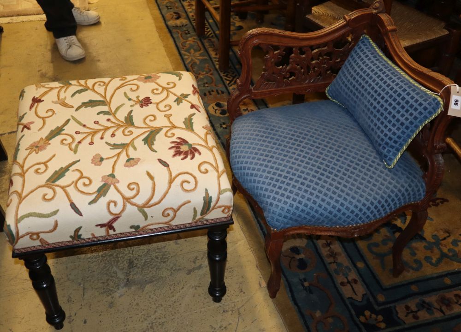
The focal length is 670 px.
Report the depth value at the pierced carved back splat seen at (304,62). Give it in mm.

1957

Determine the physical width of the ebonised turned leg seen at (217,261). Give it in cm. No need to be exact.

5

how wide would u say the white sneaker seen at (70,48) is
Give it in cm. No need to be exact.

10

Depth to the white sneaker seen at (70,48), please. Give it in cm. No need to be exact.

287

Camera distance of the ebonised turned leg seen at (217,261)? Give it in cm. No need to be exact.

183

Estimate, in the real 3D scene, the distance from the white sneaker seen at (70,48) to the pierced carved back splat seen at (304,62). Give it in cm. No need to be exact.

130

